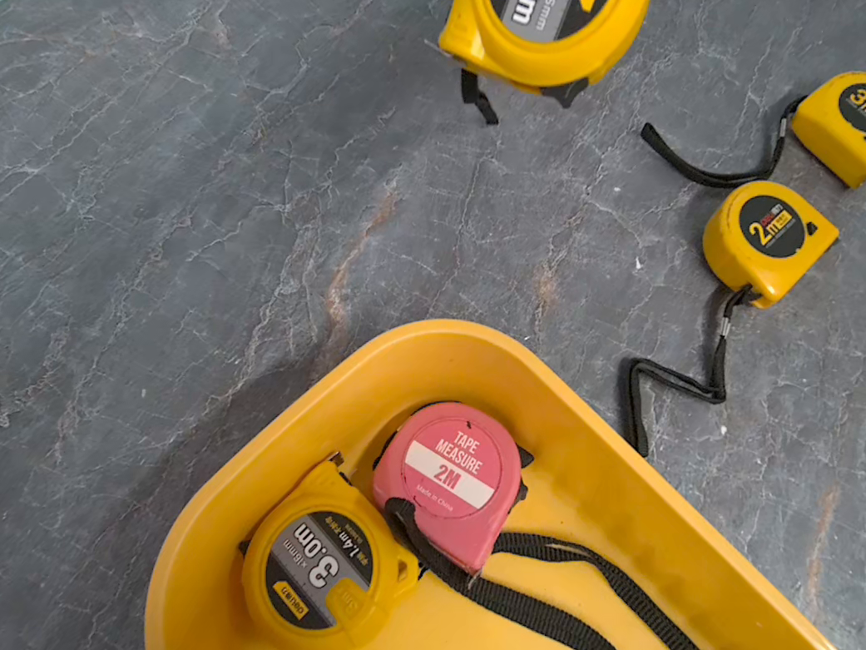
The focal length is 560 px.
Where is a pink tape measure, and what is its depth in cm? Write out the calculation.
Position in the image: (449, 464)
Opposite edges: (396, 432), (507, 515)
Size in the image = √((507 - 396)² + (515 - 432)²) = 139 px
Physical size ≈ 5.6 cm
Distance = focal length · physical size / size in the image = 560 · 5.6 / 139 = 22.6 cm
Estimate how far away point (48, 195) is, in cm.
30.4
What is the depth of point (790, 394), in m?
0.283
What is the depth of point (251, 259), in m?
0.296
